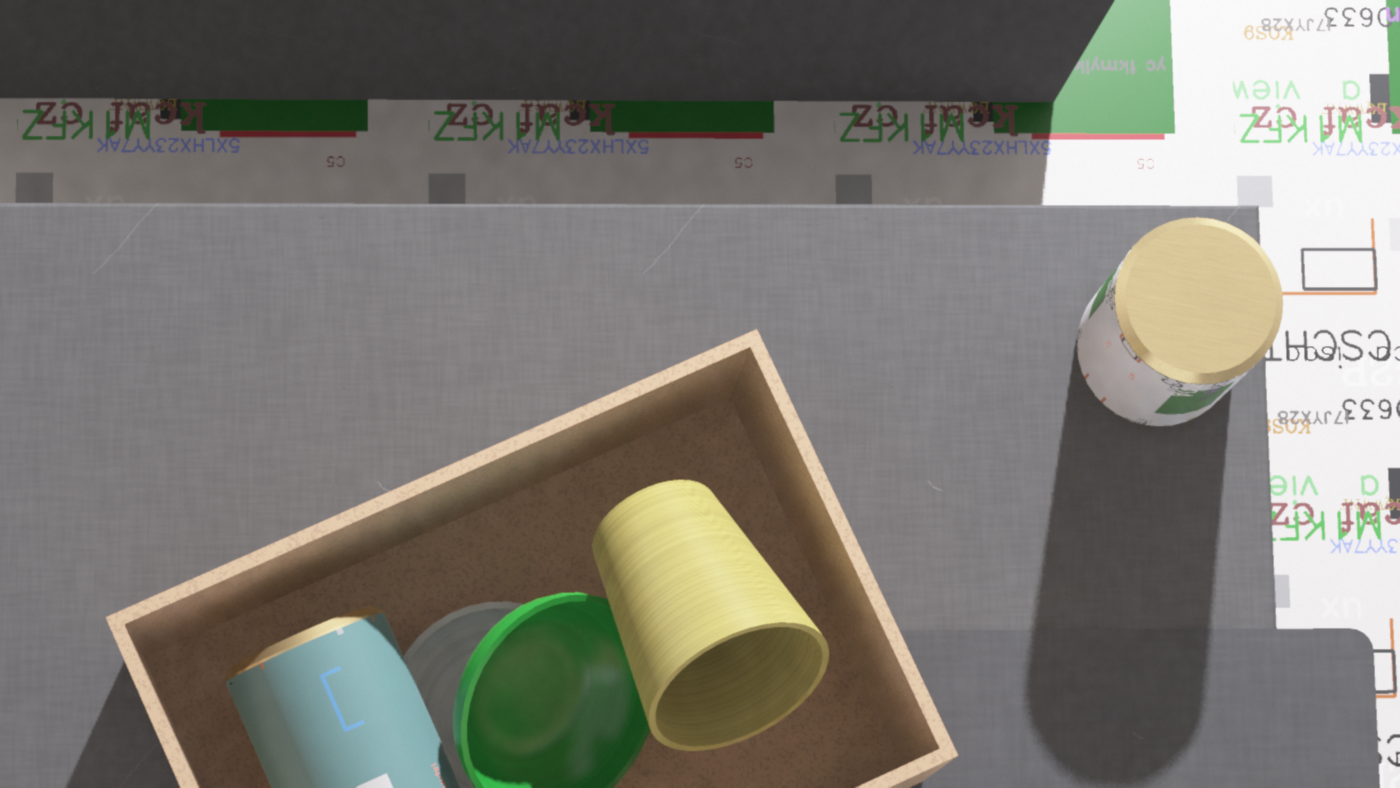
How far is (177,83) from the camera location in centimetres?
240.7

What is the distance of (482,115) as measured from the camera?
245.4 centimetres

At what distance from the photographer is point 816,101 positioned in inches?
97.25

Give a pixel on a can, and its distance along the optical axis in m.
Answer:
(1180, 321), 1.690 m

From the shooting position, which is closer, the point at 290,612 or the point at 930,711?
the point at 930,711

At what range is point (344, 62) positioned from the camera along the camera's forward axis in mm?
2366

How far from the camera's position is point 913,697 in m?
1.647

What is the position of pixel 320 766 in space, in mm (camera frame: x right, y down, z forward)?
(-160, 157, 1643)

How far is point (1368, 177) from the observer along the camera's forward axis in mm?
2485

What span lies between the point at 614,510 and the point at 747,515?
0.121m

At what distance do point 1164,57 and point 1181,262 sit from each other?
0.816 meters

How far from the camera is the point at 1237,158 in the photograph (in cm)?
248.2

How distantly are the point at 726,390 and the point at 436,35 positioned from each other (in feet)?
2.030

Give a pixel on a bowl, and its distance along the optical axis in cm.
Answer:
(550, 699), 170.9 cm

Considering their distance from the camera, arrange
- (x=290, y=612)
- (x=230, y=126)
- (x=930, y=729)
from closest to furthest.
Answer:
1. (x=930, y=729)
2. (x=290, y=612)
3. (x=230, y=126)

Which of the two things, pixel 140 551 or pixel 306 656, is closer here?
pixel 306 656

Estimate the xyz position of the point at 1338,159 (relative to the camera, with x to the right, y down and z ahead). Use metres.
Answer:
(0.407, -0.149, 2.486)

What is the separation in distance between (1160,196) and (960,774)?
795 mm

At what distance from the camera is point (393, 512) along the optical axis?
5.450 feet
